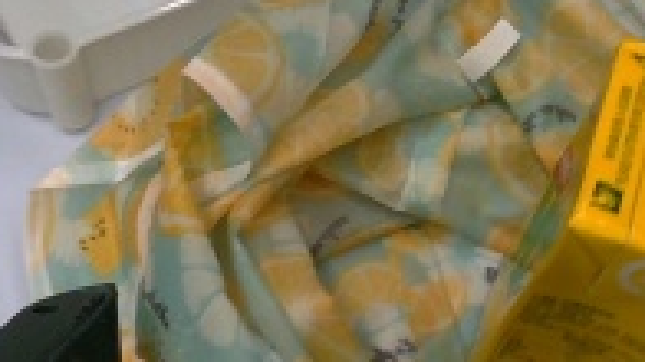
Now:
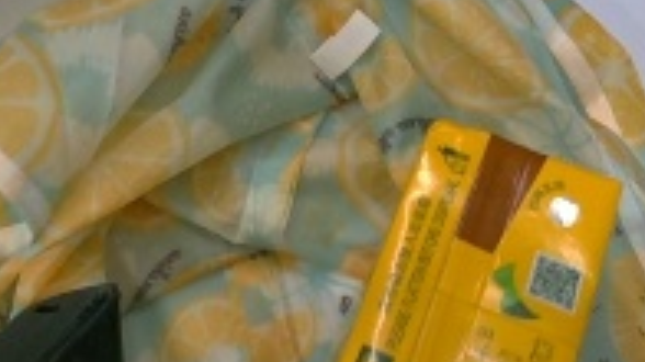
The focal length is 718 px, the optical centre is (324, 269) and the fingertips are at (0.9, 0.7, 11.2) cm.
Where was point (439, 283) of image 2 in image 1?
out of view
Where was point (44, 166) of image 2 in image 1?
[268, 107]
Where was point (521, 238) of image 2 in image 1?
out of view
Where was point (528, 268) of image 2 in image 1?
out of view
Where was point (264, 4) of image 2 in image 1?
[426, 11]
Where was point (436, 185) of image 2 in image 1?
[633, 79]
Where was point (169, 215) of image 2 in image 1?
[337, 187]
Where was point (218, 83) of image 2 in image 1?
[395, 64]
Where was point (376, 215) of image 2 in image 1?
[519, 192]
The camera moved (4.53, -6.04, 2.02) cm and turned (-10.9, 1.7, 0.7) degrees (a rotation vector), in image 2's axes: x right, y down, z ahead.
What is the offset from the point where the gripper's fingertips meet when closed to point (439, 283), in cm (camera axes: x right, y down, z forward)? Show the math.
Same point in image 1: out of view, so can't triangulate
Depth ≈ 13.0 cm
Right of the camera = (x - centre x) · depth / focal length = (439 - 324) · 13.0 / 718 = 2.1 cm
Down from the camera = (y - centre y) · depth / focal length = (283 - 269) · 13.0 / 718 = 0.3 cm
From the fingertips = (right, down, depth) - fingertips = (2.1, 0.3, 13.0) - (0.9, 0.7, 11.2) = (1.2, -0.4, 1.8) cm
Would the fingertips close on that exact spot? no
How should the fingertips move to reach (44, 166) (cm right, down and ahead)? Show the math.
Same point in image 1: (268, 107)
Lens distortion: small
Without the rotation = (268, 107) rotated by (10.9, -1.7, -0.7) degrees = (239, -45)
Disparity in y = -45 - 166 = -211 px
Pixels from centre = -45 - 269 = -314 px
Depth = (focal length · move down - pixels from centre · move ahead) / disparity = (718 · (-6.04) - (-314) · 2.02) / (-211) = (-4336.72 - (-634.28)) / (-211) = -3702.44 / (-211) = 17.5 cm
Right of the camera = (x - centre x) · depth / focal length = (44 - 324) · 17.5 / 718 = -6.8 cm
Down from the camera = (y - centre y) · depth / focal length = (166 - 269) · 17.5 / 718 = -2.5 cm
From the fingertips = (right, down, depth) - fingertips = (-6.8, -2.5, 17.5) - (0.9, 0.7, 11.2) = (-7.7, -3.2, 6.3) cm
Would the fingertips close on that exact spot? no
